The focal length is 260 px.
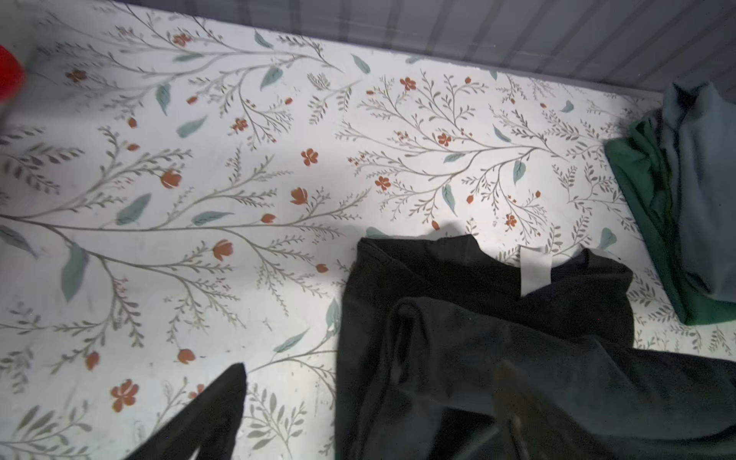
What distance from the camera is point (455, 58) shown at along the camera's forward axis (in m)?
0.352

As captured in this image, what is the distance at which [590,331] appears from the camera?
0.794 ft

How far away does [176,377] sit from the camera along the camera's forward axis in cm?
18.0

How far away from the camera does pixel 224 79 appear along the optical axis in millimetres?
256

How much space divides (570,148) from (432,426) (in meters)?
0.329

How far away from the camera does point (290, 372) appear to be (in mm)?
194

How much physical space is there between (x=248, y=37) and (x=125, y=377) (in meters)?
0.306

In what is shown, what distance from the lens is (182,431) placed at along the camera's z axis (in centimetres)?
6.4

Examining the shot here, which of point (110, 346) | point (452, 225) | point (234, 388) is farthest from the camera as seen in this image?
point (452, 225)

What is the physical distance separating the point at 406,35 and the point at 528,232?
266 millimetres

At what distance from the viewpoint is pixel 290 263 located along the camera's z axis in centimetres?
21.7

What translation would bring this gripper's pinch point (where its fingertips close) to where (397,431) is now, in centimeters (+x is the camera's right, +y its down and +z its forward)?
(2.2, 8.5, 9.2)

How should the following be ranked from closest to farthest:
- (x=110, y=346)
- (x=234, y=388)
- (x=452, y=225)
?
1. (x=234, y=388)
2. (x=110, y=346)
3. (x=452, y=225)

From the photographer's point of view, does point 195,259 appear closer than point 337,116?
Yes

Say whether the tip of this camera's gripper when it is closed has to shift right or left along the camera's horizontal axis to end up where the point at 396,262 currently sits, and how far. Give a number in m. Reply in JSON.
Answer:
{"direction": "right", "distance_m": 0.025}

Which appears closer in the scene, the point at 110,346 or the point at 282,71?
the point at 110,346

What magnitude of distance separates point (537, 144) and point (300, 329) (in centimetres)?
32.4

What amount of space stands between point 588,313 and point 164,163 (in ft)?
1.345

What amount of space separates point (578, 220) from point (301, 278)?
301 mm

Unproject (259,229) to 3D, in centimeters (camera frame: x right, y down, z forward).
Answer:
(-9.2, 0.0, 22.0)

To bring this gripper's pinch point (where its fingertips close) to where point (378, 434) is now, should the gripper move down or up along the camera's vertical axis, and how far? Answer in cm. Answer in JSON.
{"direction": "down", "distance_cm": 8.5}

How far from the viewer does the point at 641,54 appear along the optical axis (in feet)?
1.167

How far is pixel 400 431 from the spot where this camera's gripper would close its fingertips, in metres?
0.128

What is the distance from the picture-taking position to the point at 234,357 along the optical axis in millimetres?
190

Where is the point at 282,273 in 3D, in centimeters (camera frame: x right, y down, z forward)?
(-7.0, 3.4, 21.3)

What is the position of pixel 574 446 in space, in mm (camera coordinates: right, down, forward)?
(48, 47, 60)

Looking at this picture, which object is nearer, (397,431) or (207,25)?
(397,431)
